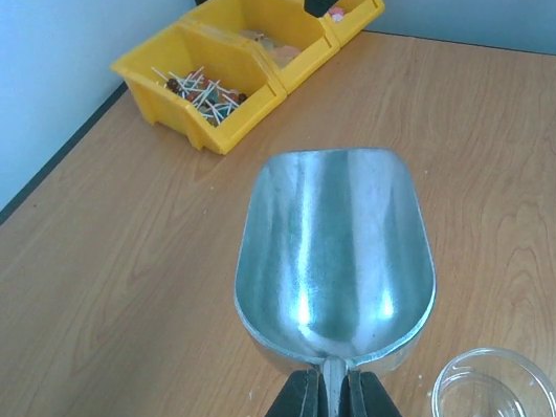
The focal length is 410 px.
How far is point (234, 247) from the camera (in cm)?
43.1
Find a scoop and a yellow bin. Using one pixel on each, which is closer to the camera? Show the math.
Scoop: at (336, 273), depth ~ 14.6 cm
Yellow bin: at (180, 48), depth ~ 54.7 cm
Comparison: 14.6 < 54.7
Closer to the camera: scoop
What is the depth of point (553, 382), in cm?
33.6
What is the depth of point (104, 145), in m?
0.534
